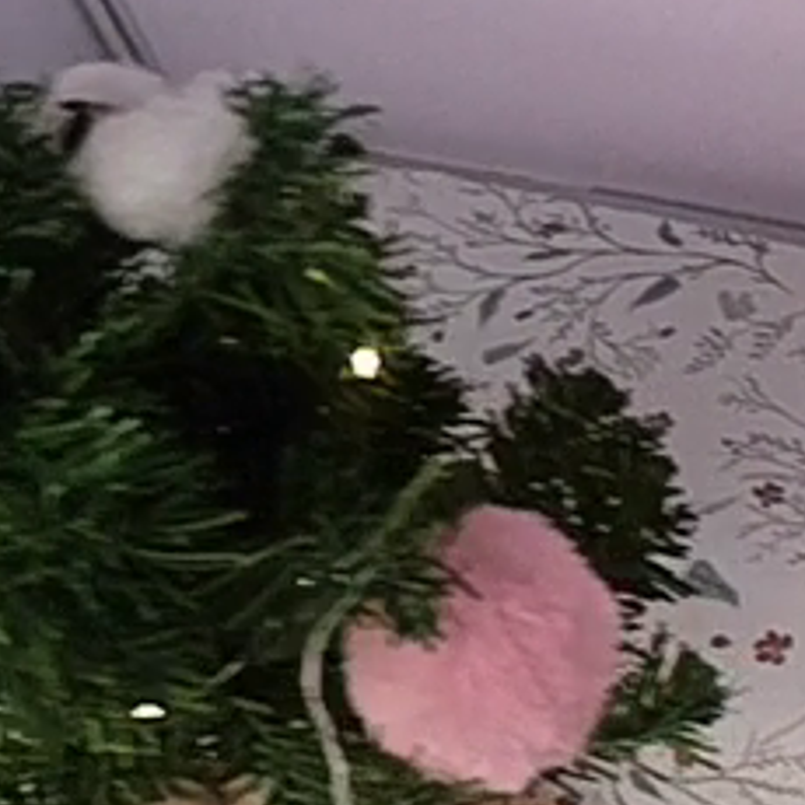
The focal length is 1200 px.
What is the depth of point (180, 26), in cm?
93.0
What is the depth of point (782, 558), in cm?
48.9
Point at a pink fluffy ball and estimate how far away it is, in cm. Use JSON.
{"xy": [502, 701], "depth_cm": 22.5}
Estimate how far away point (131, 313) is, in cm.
24.1
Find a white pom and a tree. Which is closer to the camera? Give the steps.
White pom: at (159, 159), depth ~ 23.9 cm
Tree: at (120, 470), depth ~ 20.9 cm
Depths: 20.9 < 23.9
Closer to the camera: tree
